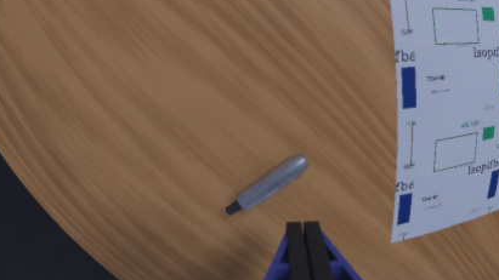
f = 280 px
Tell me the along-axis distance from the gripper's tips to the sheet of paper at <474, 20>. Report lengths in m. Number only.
0.045

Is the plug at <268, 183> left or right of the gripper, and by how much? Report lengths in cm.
left: 1.4

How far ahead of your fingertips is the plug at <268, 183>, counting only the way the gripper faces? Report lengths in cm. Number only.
3.4

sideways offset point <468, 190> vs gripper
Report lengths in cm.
right: 12.0

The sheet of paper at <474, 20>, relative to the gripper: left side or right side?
right

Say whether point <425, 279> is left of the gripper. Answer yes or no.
No

